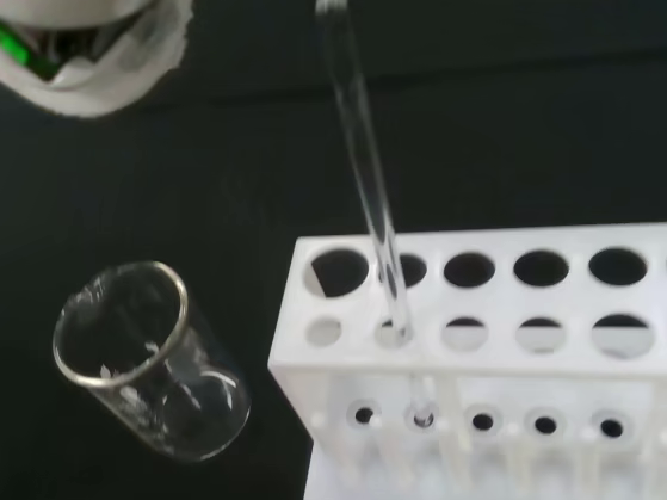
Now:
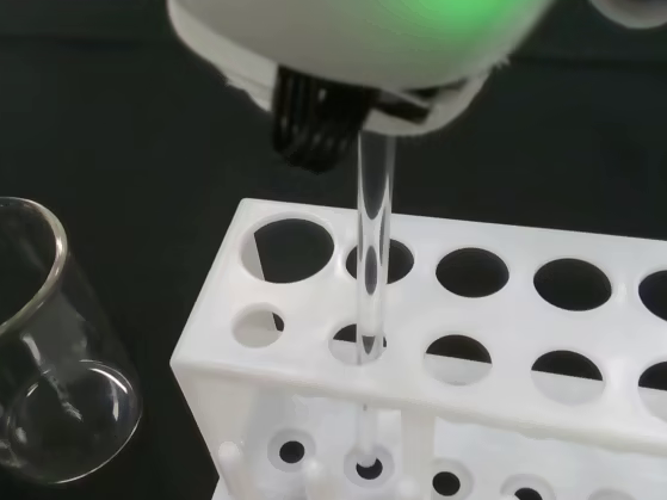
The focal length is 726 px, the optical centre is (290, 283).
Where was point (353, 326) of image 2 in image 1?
[390, 321]
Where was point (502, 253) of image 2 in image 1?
[489, 252]
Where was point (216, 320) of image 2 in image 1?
[295, 330]
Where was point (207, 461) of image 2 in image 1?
[302, 432]
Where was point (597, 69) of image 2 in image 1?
[575, 62]
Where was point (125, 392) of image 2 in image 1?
[234, 386]
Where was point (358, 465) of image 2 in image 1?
[415, 418]
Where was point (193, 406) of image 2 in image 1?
[288, 392]
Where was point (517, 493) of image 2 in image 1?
[536, 422]
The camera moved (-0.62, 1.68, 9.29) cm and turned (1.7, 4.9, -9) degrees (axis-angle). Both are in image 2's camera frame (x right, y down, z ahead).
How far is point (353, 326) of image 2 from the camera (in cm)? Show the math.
Same point in image 1: (390, 321)
Lens distortion: small
Corrected for the turn = (390, 321) rotated by (-1.7, -4.9, 9) degrees = (319, 352)
Parallax in x = 319 - 353 = -34 px
Pixels from centre = 319 - 290 = 29 px
Depth = (focal length * move right - pixels from centre * move ahead) / parallax = (726 * (-0.62) - 29 * 9.29) / (-34) = (-450.12 - 269.41) / (-34) = -719.53 / (-34) = 21.2 cm
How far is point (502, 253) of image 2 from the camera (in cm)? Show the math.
Same point in image 1: (489, 252)
Lens distortion: small
Corrected for the turn = (489, 252) rotated by (-1.7, -4.9, 9) degrees = (424, 300)
Parallax in x = 424 - 502 = -78 px
Pixels from centre = 424 - 290 = 134 px
Depth = (focal length * move right - pixels from centre * move ahead) / parallax = (726 * (-0.62) - 134 * 9.29) / (-78) = (-450.12 - 1244.86) / (-78) = -1694.98 / (-78) = 21.7 cm
